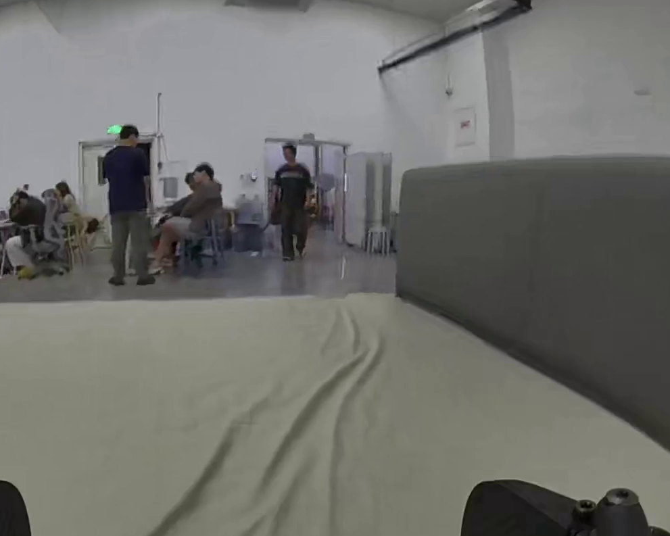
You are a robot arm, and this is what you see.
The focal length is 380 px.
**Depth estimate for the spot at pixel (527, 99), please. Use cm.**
703.0 cm

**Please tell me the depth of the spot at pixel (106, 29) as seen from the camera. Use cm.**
552.1 cm

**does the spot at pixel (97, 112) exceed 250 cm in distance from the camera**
yes

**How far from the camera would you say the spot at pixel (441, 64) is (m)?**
8.136 m

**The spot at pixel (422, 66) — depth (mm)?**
7975 mm

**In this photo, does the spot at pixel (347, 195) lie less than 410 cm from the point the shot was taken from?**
no

